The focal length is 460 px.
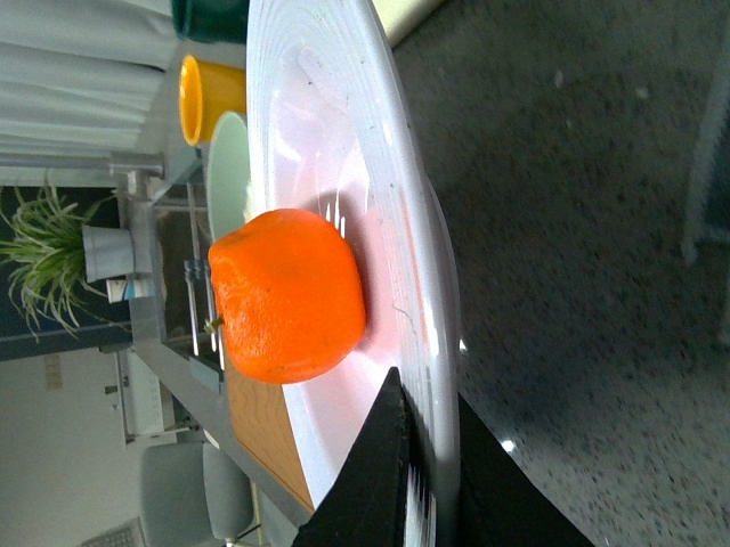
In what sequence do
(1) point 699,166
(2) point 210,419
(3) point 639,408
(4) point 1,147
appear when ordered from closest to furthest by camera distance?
1. (1) point 699,166
2. (3) point 639,408
3. (2) point 210,419
4. (4) point 1,147

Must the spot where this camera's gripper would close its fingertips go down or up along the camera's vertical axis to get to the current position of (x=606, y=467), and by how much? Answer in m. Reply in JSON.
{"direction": "down", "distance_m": 0.053}

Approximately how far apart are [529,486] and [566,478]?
0.156 meters

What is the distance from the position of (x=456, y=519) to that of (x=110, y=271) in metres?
1.637

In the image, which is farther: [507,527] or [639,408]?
[639,408]

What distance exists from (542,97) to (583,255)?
6.8cm

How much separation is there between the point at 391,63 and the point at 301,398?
0.603 ft

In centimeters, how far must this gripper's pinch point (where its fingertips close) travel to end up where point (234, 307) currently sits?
7.9

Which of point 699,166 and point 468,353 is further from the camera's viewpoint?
point 468,353

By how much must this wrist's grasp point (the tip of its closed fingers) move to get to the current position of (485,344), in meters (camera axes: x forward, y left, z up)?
(0.129, -0.053, -0.011)

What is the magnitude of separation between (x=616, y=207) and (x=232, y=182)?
0.313 m

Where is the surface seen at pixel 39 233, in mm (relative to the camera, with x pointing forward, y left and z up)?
(1298, 942, 133)

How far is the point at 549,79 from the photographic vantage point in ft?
0.602

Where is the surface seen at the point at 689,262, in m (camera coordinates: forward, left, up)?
(0.146, -0.105, 0.005)

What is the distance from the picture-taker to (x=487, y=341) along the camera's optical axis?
22.8cm

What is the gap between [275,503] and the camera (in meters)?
0.531

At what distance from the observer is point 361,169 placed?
0.542 ft

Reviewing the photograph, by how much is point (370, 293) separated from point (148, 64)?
0.815 meters

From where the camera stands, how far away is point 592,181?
17.3 cm

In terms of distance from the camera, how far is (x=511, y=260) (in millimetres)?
210

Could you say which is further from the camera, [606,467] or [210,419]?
[210,419]

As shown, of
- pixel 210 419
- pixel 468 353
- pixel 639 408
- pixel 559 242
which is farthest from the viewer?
pixel 210 419

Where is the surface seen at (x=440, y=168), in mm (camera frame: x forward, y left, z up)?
(242, -40, 59)

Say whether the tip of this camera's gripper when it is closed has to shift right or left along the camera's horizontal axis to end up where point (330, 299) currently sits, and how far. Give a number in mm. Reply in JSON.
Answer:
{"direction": "left", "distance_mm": 20}

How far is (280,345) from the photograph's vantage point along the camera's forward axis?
15.4cm

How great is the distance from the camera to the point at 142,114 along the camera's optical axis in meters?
1.046

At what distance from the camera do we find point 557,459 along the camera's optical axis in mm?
200
